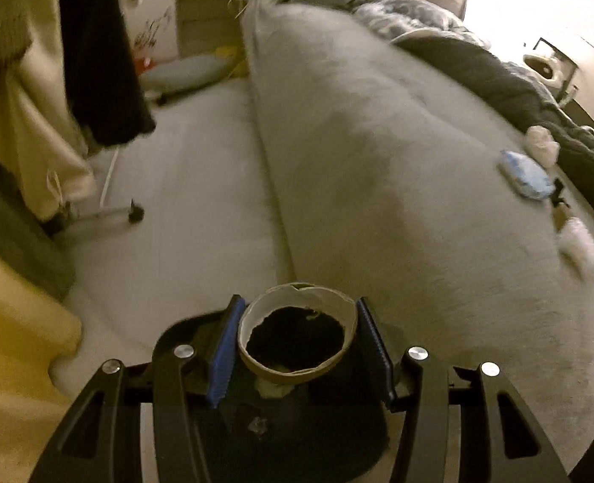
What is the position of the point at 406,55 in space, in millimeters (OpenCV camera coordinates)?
(226, -384, 403)

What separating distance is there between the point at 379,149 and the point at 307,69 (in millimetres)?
274

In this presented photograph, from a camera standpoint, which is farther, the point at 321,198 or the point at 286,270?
the point at 286,270

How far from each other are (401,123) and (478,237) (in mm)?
145

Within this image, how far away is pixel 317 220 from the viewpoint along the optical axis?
35.5cm

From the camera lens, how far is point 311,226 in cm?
37.8

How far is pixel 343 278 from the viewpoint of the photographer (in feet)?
0.939

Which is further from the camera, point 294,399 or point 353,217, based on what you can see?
point 294,399

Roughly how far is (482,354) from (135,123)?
0.546 metres

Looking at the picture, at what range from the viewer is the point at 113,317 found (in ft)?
1.549

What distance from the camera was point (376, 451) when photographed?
20.7cm

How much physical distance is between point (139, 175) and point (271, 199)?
0.437 metres

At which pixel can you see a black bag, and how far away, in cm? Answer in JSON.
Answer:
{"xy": [259, 442], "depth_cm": 37.4}

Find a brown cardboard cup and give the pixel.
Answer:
(297,331)

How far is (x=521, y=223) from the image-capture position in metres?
0.166

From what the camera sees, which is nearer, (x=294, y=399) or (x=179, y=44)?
(x=294, y=399)

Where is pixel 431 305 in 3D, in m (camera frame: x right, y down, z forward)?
(0.101, 0.049, 0.174)

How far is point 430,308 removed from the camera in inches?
6.85

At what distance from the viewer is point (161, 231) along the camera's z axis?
0.607 m
